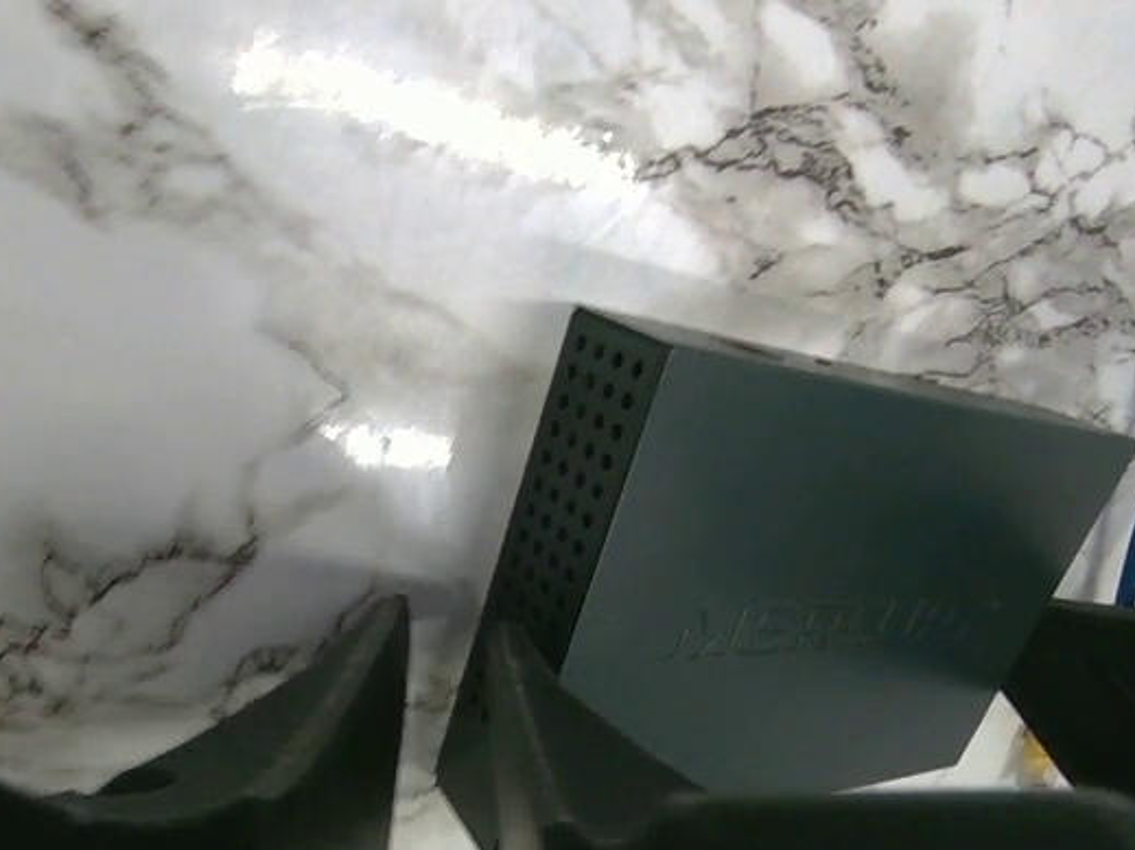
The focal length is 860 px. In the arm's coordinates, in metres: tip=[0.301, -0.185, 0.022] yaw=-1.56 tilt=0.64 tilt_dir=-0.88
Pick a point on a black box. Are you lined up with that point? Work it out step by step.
Black box: pixel (786, 562)
Where the gripper would land if lowered vertically: (414, 622)
Offset right in the image ≈ 0.066 m
Offset up in the image ≈ 0.005 m
Image right, in the arm's axes = (cos(yaw), sin(yaw)) = (cos(-1.56), sin(-1.56)) = (0.011, -1.000)
Image up, in the arm's axes = (-sin(yaw), cos(yaw)) = (1.000, 0.011)
Move = offset right * image right + offset up * image up = 0.066 * (0.011, -1.000) + 0.005 * (1.000, 0.011) = (0.006, -0.066) m
Target = tip + move = (0.301, -0.185) + (0.006, -0.066) = (0.307, -0.251) m
Distance to move = sqrt(0.006^2 + (-0.066)^2) = 0.066 m
Lined up (within 0.02 m)? 0.066 >= 0.02, so no
